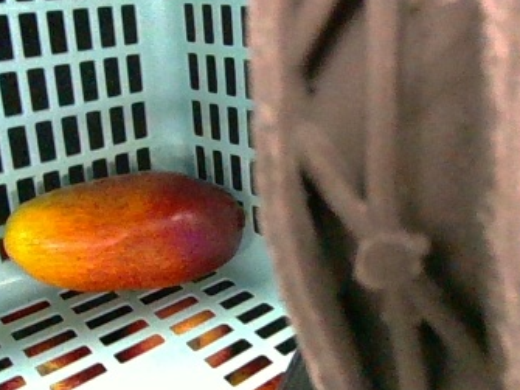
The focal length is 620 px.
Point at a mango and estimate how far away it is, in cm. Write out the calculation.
Pixel: (135, 232)
Edges: (5, 236), (242, 226)
Size in the image = sqrt((242 - 5)^2 + (236 - 226)^2) = 237 px
Real size ≈ 11.3 cm
Distance from the camera = focal length * real size / size in the image = 620 * 11.3 / 237 = 29.6 cm
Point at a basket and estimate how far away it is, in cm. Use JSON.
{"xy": [34, 11], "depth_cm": 28.9}
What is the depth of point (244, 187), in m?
0.317
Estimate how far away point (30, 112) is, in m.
0.296
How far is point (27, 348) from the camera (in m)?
0.277
